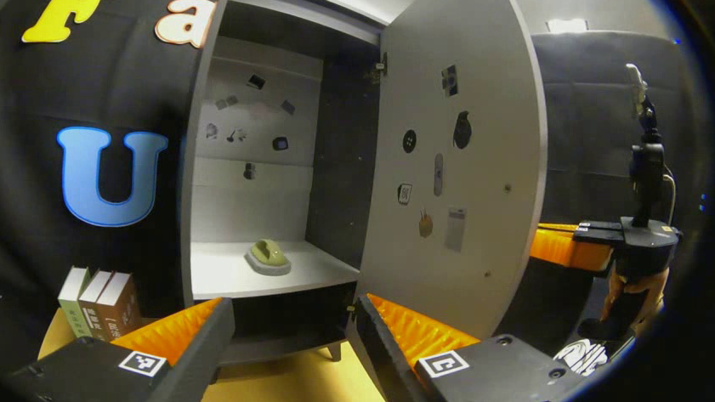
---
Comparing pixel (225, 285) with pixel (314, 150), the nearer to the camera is pixel (225, 285).
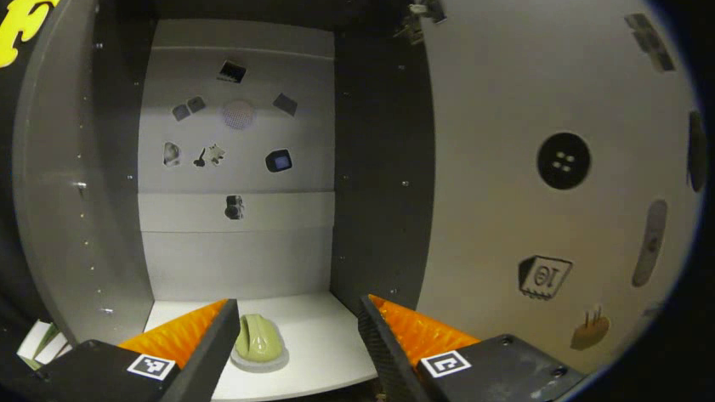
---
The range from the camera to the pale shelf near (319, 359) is 32.6 cm.
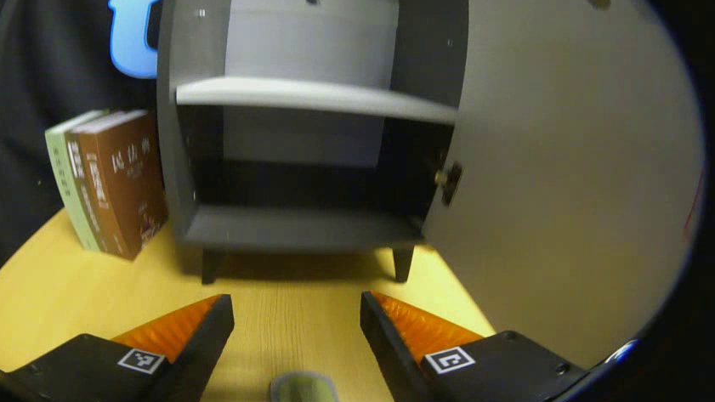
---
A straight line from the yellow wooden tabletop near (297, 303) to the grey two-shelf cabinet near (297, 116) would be 40.1 cm long.
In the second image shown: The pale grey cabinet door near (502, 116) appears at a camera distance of 18.8 cm.
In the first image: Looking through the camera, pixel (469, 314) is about 34.6 cm away.
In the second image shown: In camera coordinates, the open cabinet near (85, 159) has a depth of 16.0 cm.
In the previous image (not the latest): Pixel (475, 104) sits 20.9 cm from the camera.
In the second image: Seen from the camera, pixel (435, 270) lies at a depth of 26.8 cm.
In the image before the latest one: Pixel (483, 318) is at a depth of 20.9 cm.
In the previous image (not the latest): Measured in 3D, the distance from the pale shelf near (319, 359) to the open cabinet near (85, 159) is 40.4 cm.
